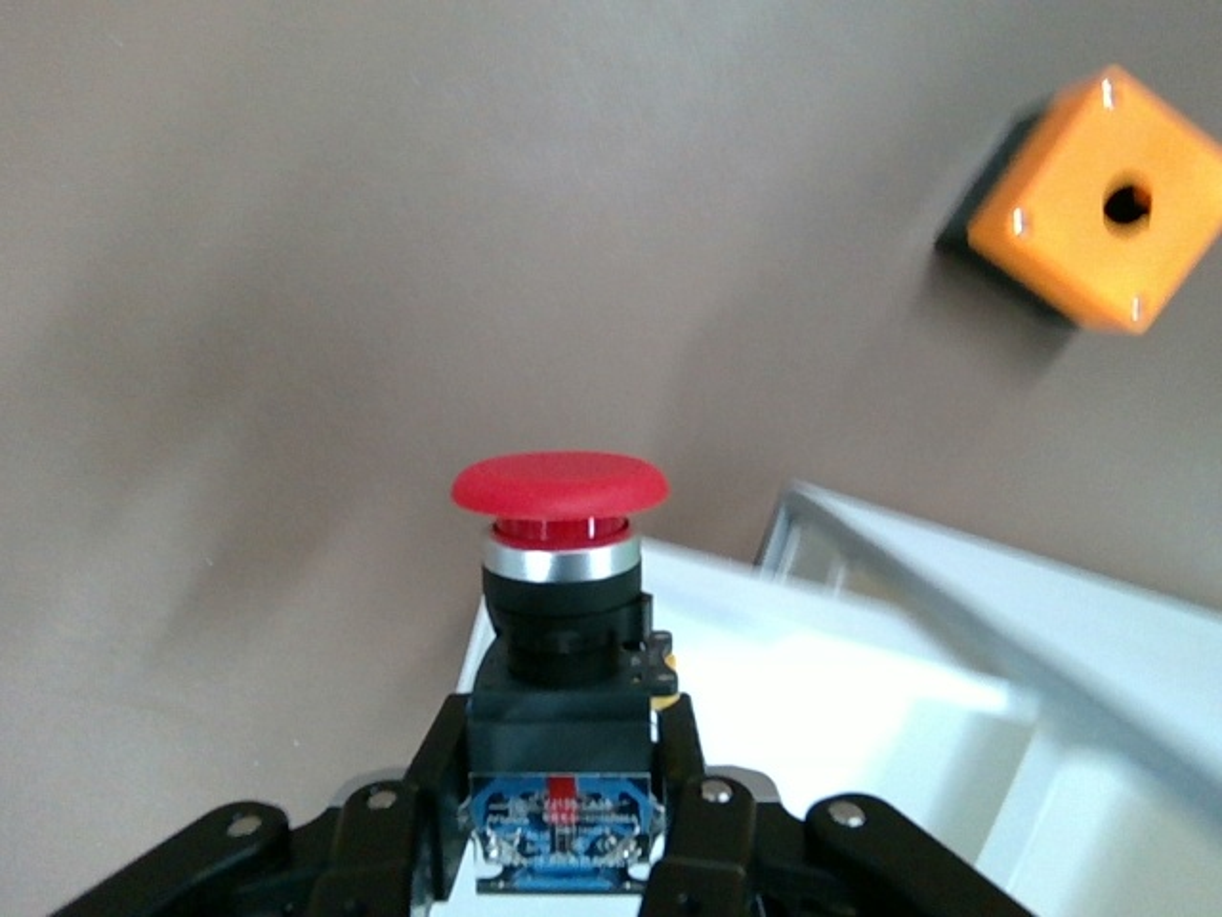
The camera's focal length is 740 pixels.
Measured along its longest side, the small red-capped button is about 1.5 inches.
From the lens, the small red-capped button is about 5.0 inches away.
